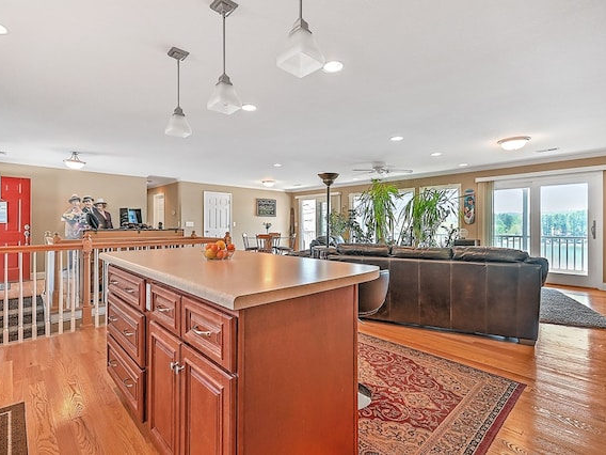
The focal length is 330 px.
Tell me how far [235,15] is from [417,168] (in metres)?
5.95

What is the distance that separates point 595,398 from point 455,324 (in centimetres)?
131

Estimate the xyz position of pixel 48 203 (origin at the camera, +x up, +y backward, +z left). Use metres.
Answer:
(0.49, -6.44, 5.17)

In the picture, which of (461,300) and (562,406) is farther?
(461,300)

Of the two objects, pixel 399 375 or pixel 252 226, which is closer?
pixel 399 375

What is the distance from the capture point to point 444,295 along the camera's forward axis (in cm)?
343

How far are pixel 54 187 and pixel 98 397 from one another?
20.0ft

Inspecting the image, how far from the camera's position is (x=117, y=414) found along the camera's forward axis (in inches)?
76.1

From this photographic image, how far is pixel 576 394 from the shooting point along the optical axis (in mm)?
2185

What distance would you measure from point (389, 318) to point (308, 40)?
306 cm

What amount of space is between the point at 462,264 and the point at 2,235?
7.57m

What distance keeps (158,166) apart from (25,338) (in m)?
4.26

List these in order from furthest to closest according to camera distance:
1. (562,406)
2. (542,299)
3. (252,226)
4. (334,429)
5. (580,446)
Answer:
(252,226) → (542,299) → (562,406) → (580,446) → (334,429)

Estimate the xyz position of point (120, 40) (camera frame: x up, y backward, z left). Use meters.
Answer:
(1.24, -2.12, 1.22)

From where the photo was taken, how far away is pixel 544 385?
2319 millimetres

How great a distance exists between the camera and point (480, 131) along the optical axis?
4.35 meters

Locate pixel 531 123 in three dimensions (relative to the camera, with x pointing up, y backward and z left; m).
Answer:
(1.25, -4.00, -2.75)

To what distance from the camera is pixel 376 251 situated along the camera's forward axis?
12.4 ft

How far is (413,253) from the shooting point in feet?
11.8

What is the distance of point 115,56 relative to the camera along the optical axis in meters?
2.32

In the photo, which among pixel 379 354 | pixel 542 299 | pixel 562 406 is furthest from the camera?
pixel 542 299

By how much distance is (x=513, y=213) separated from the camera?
6.68 m

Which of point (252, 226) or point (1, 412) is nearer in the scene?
point (1, 412)
